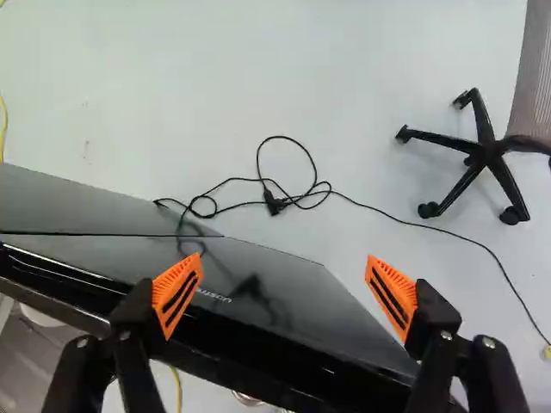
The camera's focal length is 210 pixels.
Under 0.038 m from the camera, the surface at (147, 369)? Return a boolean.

False

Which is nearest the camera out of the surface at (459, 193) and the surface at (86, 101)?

The surface at (459, 193).

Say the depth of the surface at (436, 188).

0.947 m.

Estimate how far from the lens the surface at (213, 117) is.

1.043 m.

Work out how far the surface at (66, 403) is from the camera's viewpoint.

0.074 m.

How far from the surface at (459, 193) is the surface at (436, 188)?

0.117 m.

